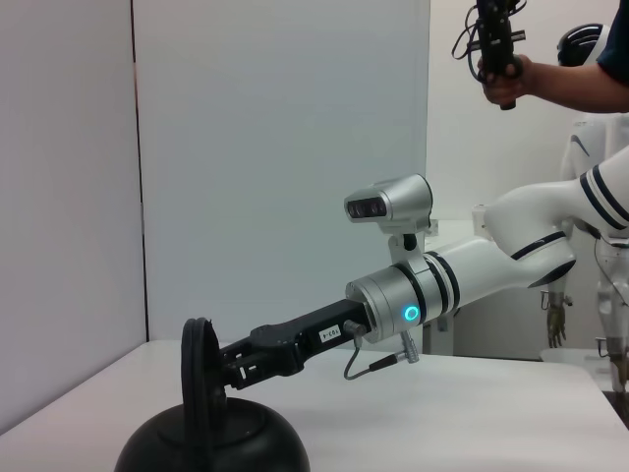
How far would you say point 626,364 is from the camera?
164.4cm

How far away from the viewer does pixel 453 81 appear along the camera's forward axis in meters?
2.45

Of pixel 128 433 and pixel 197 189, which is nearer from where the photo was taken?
pixel 128 433

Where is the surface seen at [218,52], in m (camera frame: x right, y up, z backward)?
(-0.120, 0.250, -0.810)

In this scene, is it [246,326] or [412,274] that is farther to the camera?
[246,326]

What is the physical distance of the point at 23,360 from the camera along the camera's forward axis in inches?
24.78

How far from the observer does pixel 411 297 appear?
1.719 feet

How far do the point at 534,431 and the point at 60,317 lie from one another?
51.8 cm

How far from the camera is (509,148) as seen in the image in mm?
2430

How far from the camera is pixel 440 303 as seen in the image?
0.53 meters

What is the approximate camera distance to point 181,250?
0.86 m

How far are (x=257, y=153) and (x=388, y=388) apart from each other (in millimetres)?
357

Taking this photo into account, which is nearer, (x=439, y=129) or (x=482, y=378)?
(x=482, y=378)

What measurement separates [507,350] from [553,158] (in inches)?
32.08

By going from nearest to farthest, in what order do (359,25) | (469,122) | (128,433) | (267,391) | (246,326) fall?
(128,433)
(267,391)
(359,25)
(246,326)
(469,122)

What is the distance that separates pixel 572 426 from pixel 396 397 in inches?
6.91

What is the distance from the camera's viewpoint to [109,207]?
0.78 m

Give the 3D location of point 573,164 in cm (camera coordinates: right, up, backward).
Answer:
(80.9, 22.4, -183.9)

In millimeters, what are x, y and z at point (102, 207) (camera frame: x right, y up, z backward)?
(-261, 39, -766)

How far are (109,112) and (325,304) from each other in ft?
1.25

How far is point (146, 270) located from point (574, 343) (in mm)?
2022

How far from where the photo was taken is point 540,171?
2430 mm

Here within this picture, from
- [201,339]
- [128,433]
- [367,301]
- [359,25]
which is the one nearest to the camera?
[201,339]
